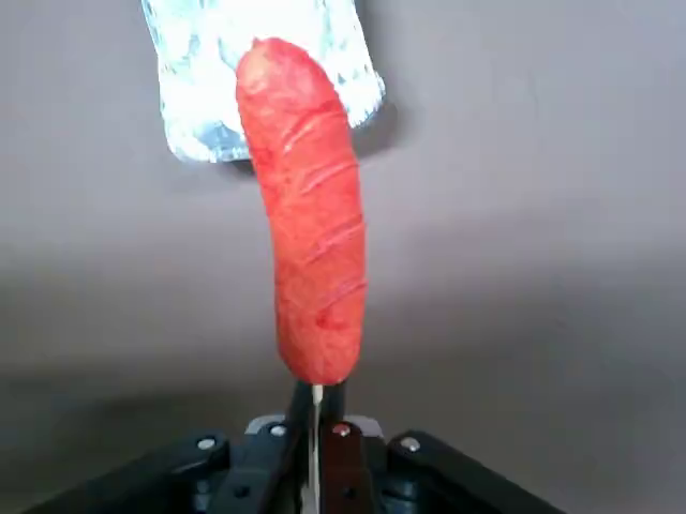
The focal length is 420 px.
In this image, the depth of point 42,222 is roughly thirty-eight centimetres.
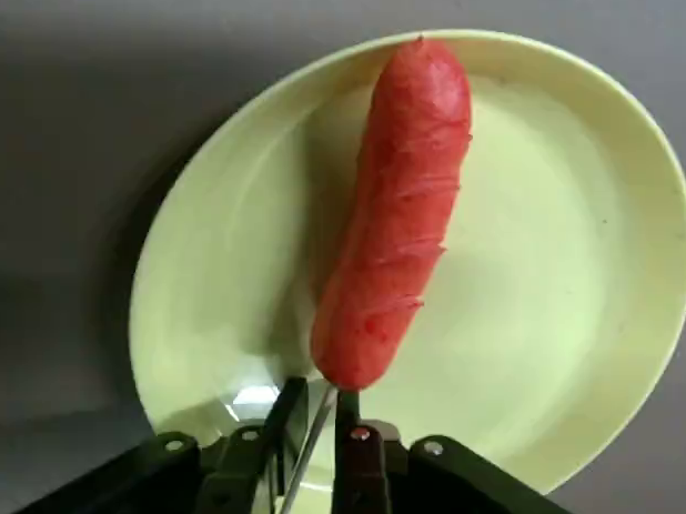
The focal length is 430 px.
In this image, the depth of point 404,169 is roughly ten centimetres.
